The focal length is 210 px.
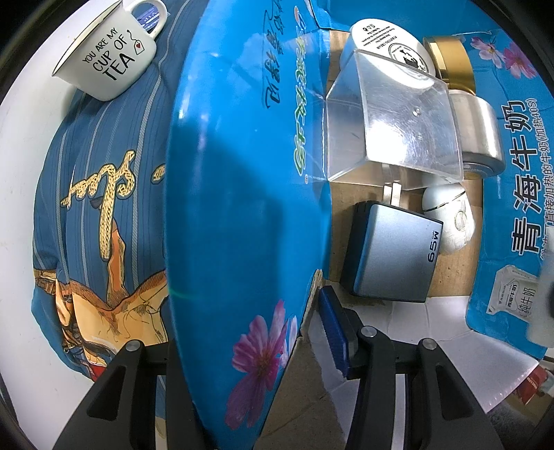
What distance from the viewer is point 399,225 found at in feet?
0.93

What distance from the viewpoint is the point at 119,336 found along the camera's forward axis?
0.35 meters

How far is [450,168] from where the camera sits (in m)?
0.21

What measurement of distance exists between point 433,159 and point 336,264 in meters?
0.25

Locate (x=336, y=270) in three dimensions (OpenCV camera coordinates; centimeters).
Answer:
(11.8, 6.9, 38.3)

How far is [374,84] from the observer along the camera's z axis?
202 mm

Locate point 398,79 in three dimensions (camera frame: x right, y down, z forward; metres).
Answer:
(0.176, -0.217, 0.204)

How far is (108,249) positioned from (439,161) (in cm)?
58.4

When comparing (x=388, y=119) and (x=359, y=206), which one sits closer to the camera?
(x=388, y=119)

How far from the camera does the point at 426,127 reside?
0.21 meters

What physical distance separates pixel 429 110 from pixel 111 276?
2.079 feet

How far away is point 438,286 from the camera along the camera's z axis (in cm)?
38.3

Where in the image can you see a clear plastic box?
(395,117)

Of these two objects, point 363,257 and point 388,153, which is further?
point 363,257

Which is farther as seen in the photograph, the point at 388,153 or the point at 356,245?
the point at 356,245

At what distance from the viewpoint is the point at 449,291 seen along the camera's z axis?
0.38m

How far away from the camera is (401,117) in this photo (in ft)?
0.68

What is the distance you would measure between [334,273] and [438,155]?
27.3 centimetres
